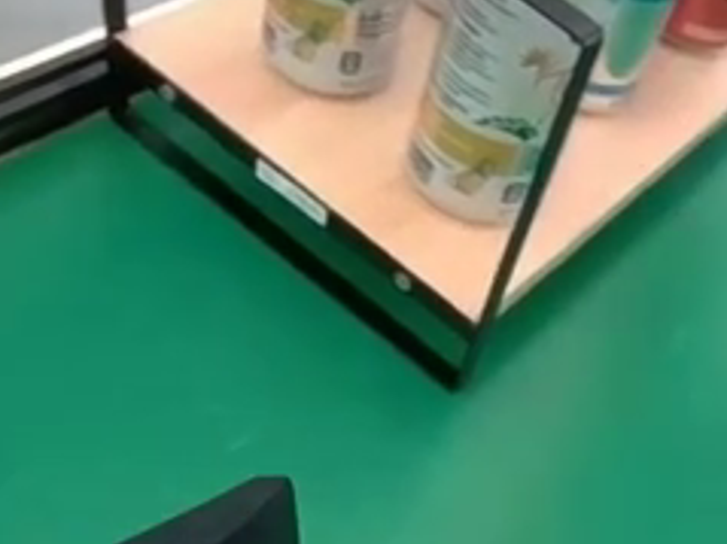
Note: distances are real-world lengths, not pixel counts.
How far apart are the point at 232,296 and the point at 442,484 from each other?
0.120 m

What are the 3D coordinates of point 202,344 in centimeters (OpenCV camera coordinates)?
(-6.2, 3.0, 41.1)

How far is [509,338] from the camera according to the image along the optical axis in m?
0.437

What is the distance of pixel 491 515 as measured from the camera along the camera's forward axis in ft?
1.234

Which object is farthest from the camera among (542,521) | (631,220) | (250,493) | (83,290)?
(631,220)

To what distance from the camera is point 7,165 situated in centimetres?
45.8

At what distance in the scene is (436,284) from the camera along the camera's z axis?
1.273 feet

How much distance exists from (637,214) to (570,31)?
0.808ft

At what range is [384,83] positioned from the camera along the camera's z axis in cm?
45.1

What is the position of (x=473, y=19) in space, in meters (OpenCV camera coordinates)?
(0.039, -0.087, 0.347)

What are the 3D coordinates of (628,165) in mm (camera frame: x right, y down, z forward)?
(125, -51, 458)

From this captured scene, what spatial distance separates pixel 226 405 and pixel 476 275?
10.9cm

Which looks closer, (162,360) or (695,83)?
(162,360)

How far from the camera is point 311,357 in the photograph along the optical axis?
1.361 ft

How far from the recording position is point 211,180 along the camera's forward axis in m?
0.462

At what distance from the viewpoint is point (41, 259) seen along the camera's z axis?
1.402 ft

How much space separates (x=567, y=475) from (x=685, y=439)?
63 millimetres

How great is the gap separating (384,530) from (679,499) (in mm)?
126

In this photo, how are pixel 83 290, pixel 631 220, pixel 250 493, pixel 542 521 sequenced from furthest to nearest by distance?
1. pixel 631 220
2. pixel 83 290
3. pixel 542 521
4. pixel 250 493

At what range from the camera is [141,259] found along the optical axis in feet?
1.430

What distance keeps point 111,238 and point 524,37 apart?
0.655 feet

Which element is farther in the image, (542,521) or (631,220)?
(631,220)

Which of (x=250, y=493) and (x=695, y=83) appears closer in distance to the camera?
(x=250, y=493)
